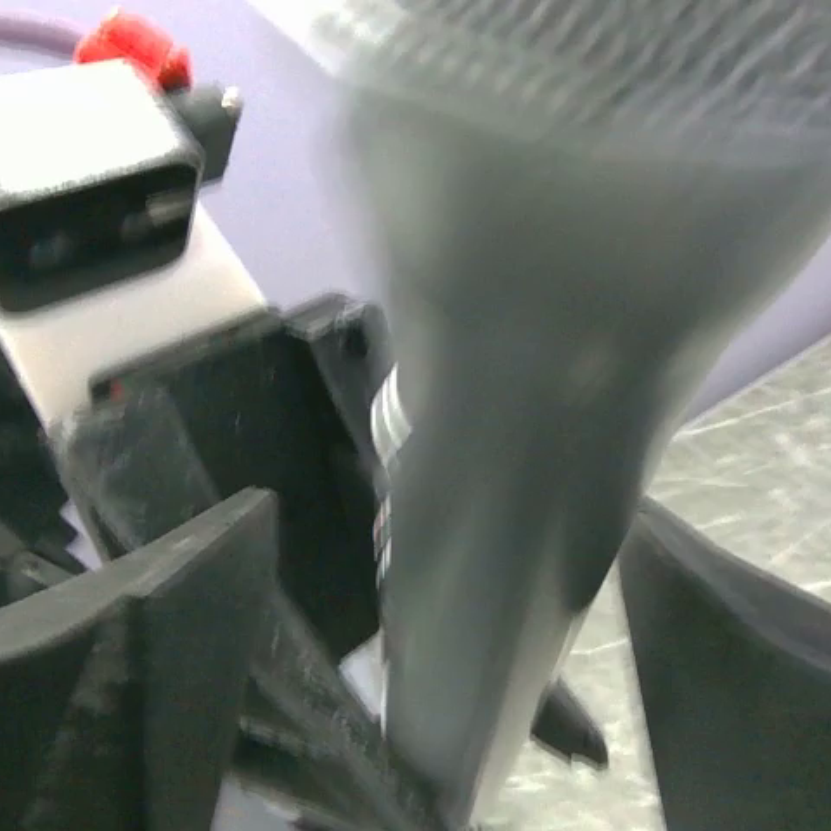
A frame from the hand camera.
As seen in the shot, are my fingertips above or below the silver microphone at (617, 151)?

Below.

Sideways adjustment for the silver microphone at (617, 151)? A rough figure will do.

Right: 15 mm.

